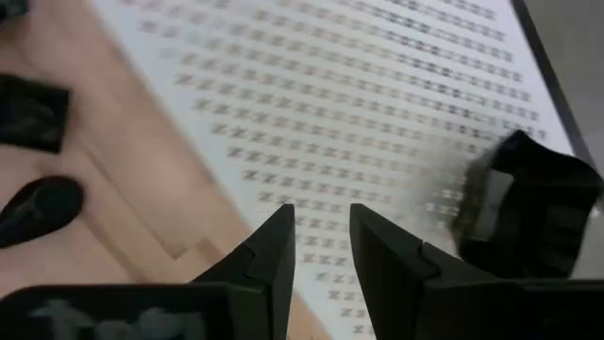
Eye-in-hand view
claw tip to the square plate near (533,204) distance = 17 centimetres
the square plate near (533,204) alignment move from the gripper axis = 14 centimetres right, 4 centimetres down
